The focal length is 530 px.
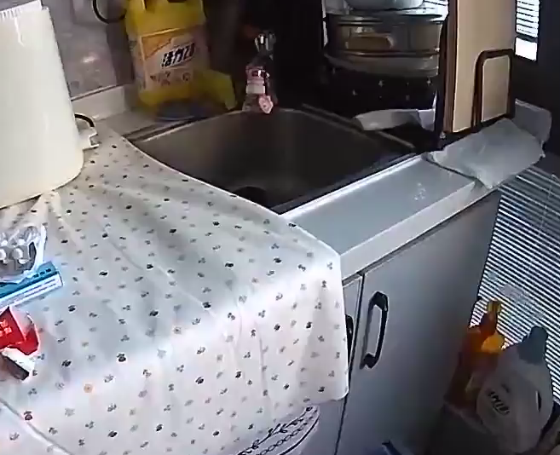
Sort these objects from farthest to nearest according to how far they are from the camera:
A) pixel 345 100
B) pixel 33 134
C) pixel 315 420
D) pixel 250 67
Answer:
pixel 345 100
pixel 250 67
pixel 315 420
pixel 33 134

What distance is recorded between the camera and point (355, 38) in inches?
30.41

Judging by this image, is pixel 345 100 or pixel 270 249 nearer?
pixel 270 249

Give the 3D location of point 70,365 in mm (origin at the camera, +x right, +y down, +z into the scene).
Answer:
(-166, 110, 384)

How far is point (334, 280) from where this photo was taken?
51.5cm

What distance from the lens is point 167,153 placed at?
0.83 metres

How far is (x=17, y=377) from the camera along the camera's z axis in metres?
0.37

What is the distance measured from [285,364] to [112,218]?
257mm

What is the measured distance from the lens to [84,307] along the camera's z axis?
448 mm

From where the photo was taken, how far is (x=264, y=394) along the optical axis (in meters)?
0.51

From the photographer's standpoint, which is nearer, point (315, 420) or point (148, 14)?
point (315, 420)

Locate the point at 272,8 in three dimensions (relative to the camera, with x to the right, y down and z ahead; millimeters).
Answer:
(3, -411, 931)

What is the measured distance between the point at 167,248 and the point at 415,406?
0.61m

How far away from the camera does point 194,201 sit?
0.59m

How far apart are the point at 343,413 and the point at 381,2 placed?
0.63m

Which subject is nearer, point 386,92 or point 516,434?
point 386,92

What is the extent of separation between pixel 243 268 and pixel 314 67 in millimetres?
551

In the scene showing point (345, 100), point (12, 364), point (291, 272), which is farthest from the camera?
point (345, 100)

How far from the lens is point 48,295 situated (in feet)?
1.51

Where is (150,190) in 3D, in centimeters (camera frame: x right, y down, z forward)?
(-15.5, -4.6, 62.2)

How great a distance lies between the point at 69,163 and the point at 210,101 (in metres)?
0.34

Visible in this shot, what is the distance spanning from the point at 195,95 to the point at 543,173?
0.63 m

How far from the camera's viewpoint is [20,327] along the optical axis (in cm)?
40.4
